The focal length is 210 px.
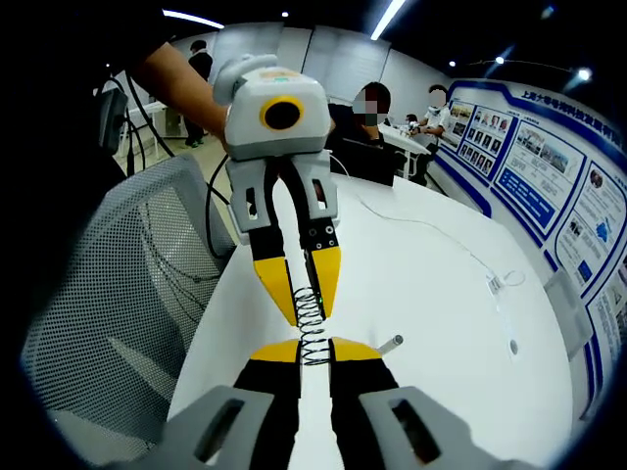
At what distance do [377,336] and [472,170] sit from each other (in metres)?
3.429

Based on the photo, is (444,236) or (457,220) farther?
(457,220)

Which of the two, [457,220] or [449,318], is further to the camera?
[457,220]

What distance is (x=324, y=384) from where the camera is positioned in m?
0.190

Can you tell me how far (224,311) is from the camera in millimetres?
228

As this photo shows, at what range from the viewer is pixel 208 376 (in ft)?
0.537

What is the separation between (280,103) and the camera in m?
0.103

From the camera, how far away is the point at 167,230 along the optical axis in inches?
8.18

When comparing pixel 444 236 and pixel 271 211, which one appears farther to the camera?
pixel 444 236

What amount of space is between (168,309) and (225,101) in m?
0.247

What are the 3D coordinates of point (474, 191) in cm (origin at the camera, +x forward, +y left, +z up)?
(236.8, -236.7, 77.3)

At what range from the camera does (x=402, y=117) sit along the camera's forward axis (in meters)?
3.660

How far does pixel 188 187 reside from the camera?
0.224m

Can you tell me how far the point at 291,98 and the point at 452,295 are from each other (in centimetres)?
41.2

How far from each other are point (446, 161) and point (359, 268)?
13.442 ft

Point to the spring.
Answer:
(311, 328)

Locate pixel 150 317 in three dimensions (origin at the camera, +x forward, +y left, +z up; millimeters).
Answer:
(179, 205, -92)

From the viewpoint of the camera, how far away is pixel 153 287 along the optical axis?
0.189 metres
